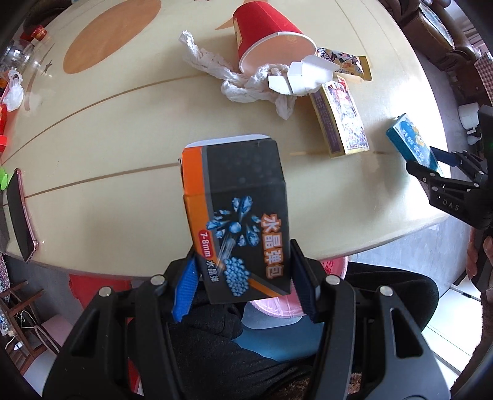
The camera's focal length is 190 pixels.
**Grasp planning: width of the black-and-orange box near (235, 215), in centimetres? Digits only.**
5.0

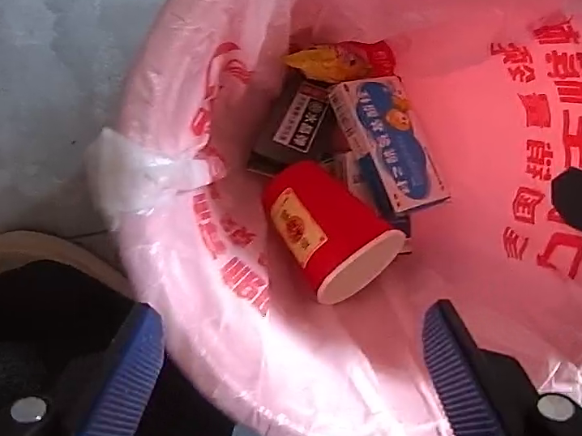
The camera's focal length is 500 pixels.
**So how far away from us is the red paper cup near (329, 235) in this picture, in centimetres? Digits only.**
31.3

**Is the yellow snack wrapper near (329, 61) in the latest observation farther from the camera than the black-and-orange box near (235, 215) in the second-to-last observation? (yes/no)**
Yes.

